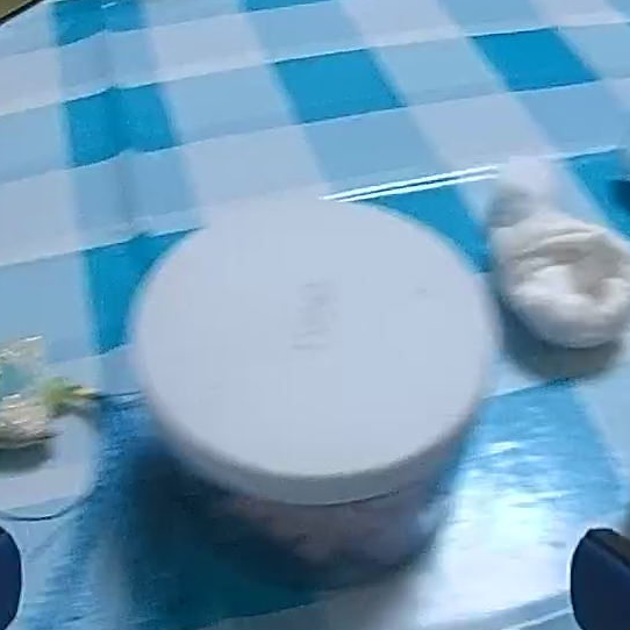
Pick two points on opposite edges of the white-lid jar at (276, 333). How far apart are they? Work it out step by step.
True size ≈ 10.3 cm
Edge pixels: (164, 254), (460, 462)
Size in the image = √((460 − 164)² + (462 − 254)²) = 362 px
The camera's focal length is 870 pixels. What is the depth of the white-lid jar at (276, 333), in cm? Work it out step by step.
Depth = focal length × true size / size in the image = 870 × 10.3 / 362 = 24.8 cm
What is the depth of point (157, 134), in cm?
40.5
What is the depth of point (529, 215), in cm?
33.3
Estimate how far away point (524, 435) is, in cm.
29.5
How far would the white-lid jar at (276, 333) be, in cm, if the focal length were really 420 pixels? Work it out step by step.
Depth = focal length × true size / size in the image = 420 × 10.3 / 362 = 12.0 cm
